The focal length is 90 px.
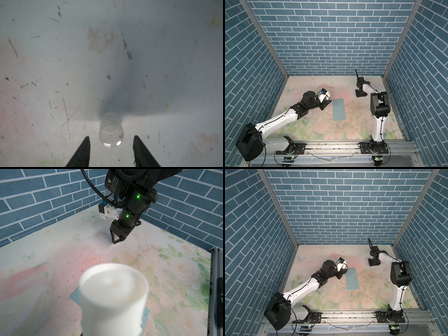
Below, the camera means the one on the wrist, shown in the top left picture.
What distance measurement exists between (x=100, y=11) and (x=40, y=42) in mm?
69

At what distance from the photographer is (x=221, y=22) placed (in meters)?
0.112

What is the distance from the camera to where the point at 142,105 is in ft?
0.383

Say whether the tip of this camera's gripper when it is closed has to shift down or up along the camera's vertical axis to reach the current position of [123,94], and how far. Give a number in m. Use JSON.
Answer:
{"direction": "up", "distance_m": 0.042}

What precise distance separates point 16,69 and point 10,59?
0.010m

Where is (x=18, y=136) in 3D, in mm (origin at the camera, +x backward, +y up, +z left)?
(-108, -58, 110)

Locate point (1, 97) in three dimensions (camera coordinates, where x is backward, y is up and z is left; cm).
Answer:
(-10.1, -1.4, 12.0)

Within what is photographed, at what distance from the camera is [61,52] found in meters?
0.101

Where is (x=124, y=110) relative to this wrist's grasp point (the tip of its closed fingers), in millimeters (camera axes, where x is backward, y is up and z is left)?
(-23, 22, -18)

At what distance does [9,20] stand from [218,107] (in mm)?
262

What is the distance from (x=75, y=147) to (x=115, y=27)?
0.468ft

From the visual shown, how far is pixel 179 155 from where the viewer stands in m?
0.133

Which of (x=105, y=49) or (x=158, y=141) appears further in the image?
(x=158, y=141)

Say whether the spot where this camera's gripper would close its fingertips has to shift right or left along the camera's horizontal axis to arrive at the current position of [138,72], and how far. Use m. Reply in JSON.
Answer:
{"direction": "right", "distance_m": 0.034}

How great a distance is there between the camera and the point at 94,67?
10.6cm

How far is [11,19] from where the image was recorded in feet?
0.305

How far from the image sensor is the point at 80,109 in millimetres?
110

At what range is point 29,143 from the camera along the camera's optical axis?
0.110m

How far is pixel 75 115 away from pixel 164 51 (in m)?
0.126

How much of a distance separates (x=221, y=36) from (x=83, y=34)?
0.160m

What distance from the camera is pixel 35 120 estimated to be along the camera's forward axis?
0.107 metres

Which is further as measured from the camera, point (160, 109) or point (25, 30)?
point (160, 109)

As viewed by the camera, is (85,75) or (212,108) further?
(212,108)

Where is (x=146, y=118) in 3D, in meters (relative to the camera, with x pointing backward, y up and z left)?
(-0.120, -0.043, -0.046)

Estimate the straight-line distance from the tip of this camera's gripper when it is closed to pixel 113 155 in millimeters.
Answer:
47
